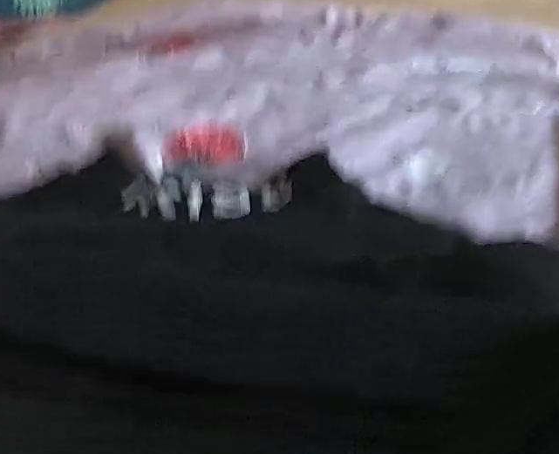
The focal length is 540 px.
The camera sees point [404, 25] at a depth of 54.1 cm.
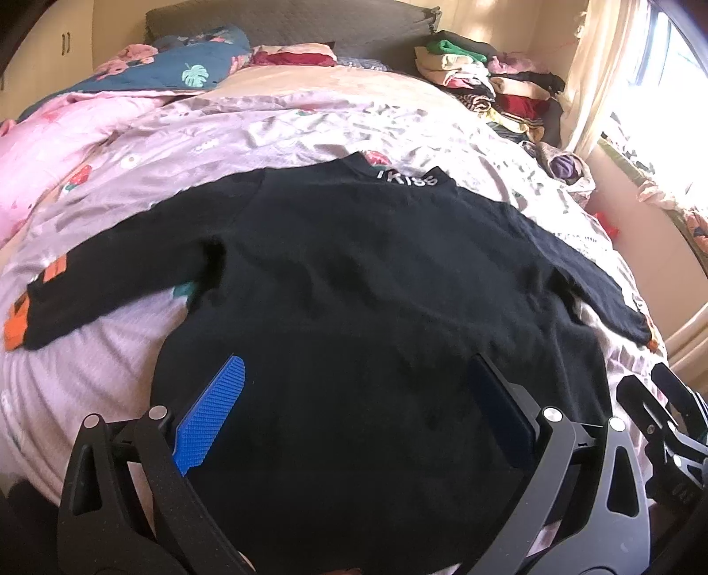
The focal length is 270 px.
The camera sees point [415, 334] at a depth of 19.5 cm.
